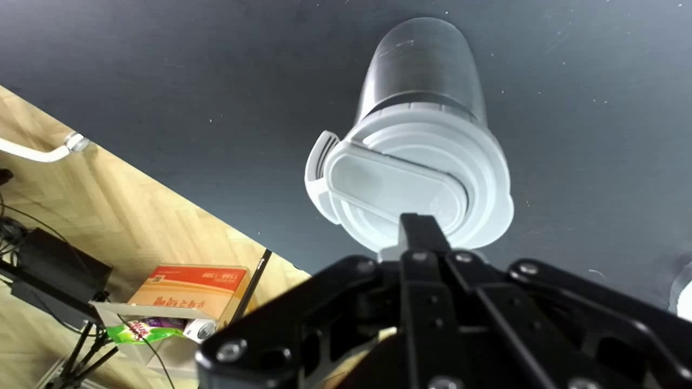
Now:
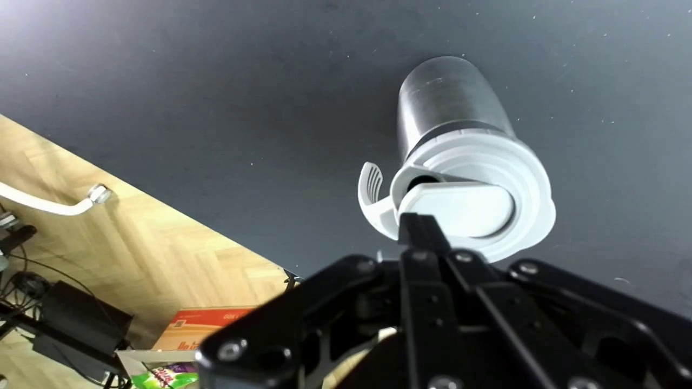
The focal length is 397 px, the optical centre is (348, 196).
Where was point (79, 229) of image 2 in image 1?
[57, 177]
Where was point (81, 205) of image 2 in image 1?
[57, 152]
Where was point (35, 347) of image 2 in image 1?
[13, 291]
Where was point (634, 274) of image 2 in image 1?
[610, 269]
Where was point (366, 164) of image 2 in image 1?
[324, 133]
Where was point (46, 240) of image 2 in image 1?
[23, 185]
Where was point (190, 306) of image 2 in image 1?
[169, 261]
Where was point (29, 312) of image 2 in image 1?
[6, 257]
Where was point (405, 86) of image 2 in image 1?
[379, 46]
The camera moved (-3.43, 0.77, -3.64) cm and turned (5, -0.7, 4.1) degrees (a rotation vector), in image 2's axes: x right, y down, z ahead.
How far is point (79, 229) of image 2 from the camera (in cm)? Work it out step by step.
Same point in image 1: (57, 177)
Lens distortion: small
Corrected for the turn = (57, 177) rotated by (-5, 0.7, -4.1) degrees = (64, 232)
Disparity in x = 64 - 79 = -15 px
Pixels from centre = 64 - 348 = -284 px
Depth = (focal length · move right - pixels from centre · move ahead) / disparity = (397 · (-3.43) - (-284) · (-3.64)) / (-15) = (-1361.71 - 1033.76) / (-15) = -2395.47 / (-15) = 159.7 cm
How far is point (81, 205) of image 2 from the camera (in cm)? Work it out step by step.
Same point in image 1: (57, 152)
Lens distortion: small
Corrected for the turn = (57, 152) rotated by (-5, 0.7, -4.1) degrees = (64, 207)
Disparity in x = 64 - 81 = -17 px
Pixels from centre = 64 - 348 = -284 px
Depth = (focal length · move right - pixels from centre · move ahead) / disparity = (397 · (-3.43) - (-284) · (-3.64)) / (-17) = (-1361.71 - 1033.76) / (-17) = -2395.47 / (-17) = 140.9 cm
